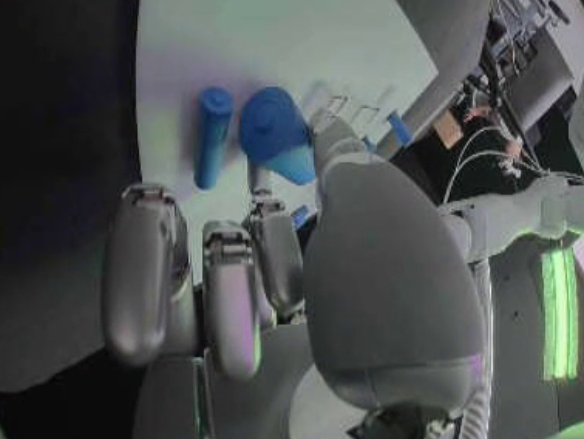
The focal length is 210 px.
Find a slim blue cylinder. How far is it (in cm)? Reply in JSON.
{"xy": [212, 136], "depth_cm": 8.5}
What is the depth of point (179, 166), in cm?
10.5
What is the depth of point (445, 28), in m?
0.18
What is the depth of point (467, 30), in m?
0.22
